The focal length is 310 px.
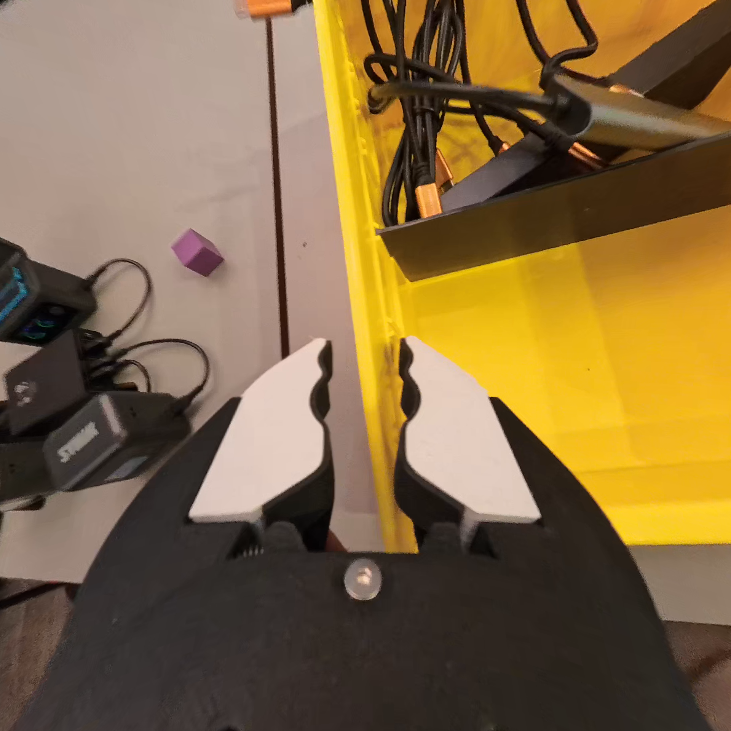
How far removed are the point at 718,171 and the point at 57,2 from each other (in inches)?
28.49

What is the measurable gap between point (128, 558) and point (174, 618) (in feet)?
0.06

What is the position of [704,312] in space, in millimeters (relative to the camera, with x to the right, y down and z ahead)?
(183, -29, 166)

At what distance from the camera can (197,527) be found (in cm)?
6.0

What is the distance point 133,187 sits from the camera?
1.051 ft

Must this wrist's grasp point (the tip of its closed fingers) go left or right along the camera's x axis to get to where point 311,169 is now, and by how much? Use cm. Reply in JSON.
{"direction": "left", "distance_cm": 4.5}

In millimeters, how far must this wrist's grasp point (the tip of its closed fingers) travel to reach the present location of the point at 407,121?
118

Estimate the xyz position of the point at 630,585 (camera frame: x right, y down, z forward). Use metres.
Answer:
(0.045, 0.037, 0.052)

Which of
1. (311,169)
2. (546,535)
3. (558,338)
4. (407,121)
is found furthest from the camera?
(311,169)

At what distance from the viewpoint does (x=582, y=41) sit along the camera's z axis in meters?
0.19

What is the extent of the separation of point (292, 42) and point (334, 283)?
23.7cm

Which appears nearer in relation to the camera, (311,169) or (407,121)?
(407,121)

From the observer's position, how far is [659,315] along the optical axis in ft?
0.56

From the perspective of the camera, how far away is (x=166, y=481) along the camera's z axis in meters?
0.07

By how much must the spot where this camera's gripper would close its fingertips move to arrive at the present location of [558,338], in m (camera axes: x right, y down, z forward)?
(0.115, -0.006, 0.040)

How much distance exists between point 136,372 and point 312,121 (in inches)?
10.86

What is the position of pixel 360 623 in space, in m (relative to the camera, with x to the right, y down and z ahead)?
(-0.001, 0.037, 0.044)

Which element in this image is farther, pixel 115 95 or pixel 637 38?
pixel 115 95

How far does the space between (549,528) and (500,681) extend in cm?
2.9

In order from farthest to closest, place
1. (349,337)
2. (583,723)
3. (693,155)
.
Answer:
(349,337) > (693,155) > (583,723)

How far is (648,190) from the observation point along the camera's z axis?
14.0 centimetres

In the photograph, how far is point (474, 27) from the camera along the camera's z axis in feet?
0.60

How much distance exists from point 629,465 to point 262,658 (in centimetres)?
20.1

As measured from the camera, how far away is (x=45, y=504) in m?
0.30

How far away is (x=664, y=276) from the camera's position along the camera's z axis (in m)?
0.17

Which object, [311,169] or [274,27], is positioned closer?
[311,169]

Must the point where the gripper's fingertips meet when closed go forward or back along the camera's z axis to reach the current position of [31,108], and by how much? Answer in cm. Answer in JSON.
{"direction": "forward", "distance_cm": 24.2}
